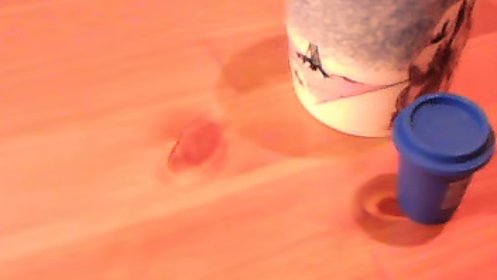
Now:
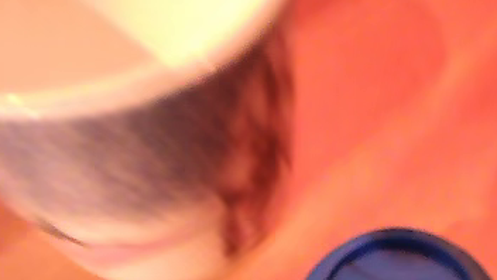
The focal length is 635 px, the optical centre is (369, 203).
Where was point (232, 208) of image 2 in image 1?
[410, 87]
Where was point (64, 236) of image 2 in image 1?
[320, 68]
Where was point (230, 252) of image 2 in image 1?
[395, 123]
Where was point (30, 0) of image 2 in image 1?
out of view
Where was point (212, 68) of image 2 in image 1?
out of view
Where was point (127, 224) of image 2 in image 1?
[360, 65]
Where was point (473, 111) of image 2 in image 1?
out of view
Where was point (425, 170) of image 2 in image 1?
out of view
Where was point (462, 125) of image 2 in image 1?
out of view
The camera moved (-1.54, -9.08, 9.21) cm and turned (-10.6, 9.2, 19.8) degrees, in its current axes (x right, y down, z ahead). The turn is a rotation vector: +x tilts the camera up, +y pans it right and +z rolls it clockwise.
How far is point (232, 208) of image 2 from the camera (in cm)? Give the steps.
Same point in image 1: (410, 87)
Lens distortion: small
Without the rotation = (410, 87) rotated by (10.6, -9.2, -19.8) degrees = (243, -29)
Disparity in y = -29 − 208 = -237 px
Pixels from centre = -29 − 203 = -232 px
Depth = (focal length × move down − pixels from centre × move ahead) ÷ disparity = (635 × (-9.08) − (-232) × 9.21) ÷ (-237) = (-5765.8 − (-2136.72)) ÷ (-237) = -3629.08 ÷ (-237) = 15.3 cm
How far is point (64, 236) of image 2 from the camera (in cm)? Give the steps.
Same point in image 1: (320, 68)
Lens distortion: small
Without the rotation = (320, 68) rotated by (10.6, -9.2, -19.8) degrees = (142, -20)
Disparity in y = -20 − 236 = -256 px
Pixels from centre = -20 − 203 = -223 px
Depth = (focal length × move down − pixels from centre × move ahead) ÷ disparity = (635 × (-9.08) − (-223) × 9.21) ÷ (-256) = (-5765.8 − (-2053.83)) ÷ (-256) = -3711.97 ÷ (-256) = 14.5 cm
